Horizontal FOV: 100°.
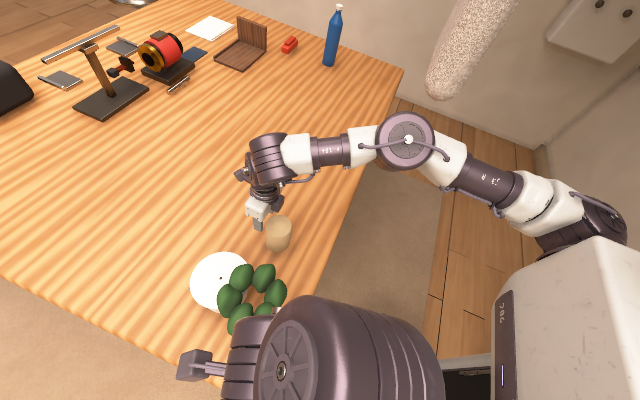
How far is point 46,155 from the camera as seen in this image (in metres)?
0.88

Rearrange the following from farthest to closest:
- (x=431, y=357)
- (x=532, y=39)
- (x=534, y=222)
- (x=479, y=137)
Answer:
(x=479, y=137), (x=532, y=39), (x=534, y=222), (x=431, y=357)

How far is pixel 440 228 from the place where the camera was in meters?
1.91

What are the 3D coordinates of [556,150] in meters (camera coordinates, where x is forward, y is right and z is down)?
(2.371, 2.063, -0.432)

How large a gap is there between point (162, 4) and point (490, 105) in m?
2.62

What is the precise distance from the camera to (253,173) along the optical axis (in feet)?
1.71

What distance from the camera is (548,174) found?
7.577 feet

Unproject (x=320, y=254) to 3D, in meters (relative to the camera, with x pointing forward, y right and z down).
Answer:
(0.855, 0.002, 0.171)

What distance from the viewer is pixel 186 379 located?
26.5 centimetres

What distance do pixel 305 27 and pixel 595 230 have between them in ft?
9.06

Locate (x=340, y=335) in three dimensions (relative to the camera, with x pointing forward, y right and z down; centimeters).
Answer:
(11.7, 0.9, 5.8)

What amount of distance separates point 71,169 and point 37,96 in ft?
1.34

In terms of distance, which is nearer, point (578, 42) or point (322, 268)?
point (322, 268)

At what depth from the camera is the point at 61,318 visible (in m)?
1.24

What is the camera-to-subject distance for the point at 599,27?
174.8 cm

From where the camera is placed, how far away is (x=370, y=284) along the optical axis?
1.58 meters

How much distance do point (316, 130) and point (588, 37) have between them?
2056mm

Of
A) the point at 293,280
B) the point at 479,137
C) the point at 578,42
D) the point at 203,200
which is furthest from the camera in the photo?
the point at 479,137

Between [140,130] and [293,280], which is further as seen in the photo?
[140,130]

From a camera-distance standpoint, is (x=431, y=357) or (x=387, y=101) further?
(x=387, y=101)

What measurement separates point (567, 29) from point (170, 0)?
2521 millimetres

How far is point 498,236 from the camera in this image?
6.439 ft

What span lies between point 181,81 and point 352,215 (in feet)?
3.97
